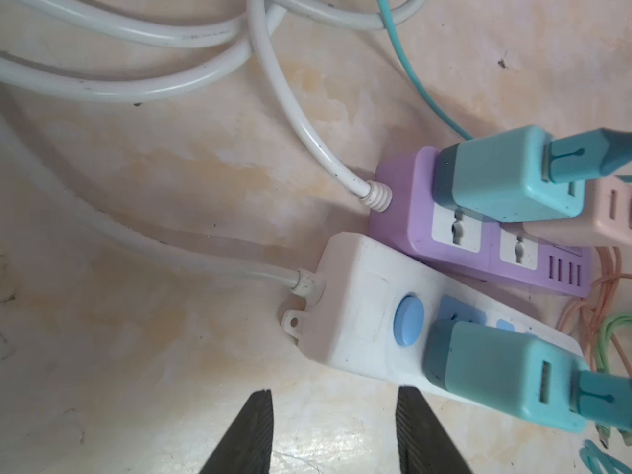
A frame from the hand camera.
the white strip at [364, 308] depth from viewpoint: 13.2 centimetres.
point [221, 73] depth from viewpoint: 12.6 centimetres.
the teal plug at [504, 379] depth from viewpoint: 11.2 centimetres.
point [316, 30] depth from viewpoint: 16.0 centimetres.
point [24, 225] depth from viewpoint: 11.2 centimetres.
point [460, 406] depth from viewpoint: 19.4 centimetres.
